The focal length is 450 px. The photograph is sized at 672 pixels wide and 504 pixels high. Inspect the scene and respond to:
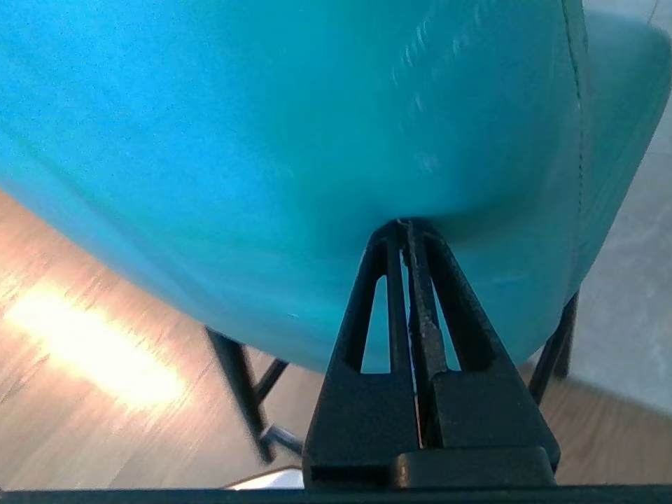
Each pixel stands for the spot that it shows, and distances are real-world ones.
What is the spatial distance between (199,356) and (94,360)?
28.2 centimetres

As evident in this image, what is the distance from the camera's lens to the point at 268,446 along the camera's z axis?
784mm

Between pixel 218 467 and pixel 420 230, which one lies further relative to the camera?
pixel 218 467

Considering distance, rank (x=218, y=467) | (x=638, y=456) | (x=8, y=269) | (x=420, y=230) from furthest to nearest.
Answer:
(x=8, y=269) > (x=218, y=467) > (x=638, y=456) > (x=420, y=230)

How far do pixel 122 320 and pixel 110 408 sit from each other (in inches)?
8.86

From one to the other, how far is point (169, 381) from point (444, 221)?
3.230 ft

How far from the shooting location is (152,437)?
36.52 inches

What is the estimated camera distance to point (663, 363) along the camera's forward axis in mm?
723

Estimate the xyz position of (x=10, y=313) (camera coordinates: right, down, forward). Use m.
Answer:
(-0.885, 0.169, 1.278)

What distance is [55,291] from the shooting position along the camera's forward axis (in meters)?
1.28

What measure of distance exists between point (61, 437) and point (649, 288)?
1.24 meters

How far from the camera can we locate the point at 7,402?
1096 mm

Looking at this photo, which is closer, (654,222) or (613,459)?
(613,459)

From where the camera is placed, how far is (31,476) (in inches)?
37.70

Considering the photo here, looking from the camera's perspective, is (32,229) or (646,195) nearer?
(646,195)

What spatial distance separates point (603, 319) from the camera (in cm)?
80.0

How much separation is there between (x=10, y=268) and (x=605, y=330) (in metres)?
1.60

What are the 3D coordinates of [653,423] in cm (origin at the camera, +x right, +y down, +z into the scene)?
(50.9, 27.6, 67.5)

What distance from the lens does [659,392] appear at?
0.70 m

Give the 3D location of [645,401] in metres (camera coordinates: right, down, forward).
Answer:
(0.511, 0.247, 0.699)

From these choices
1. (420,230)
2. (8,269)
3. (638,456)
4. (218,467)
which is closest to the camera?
(420,230)

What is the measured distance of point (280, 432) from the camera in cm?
82.9

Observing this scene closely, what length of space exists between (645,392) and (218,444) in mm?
774
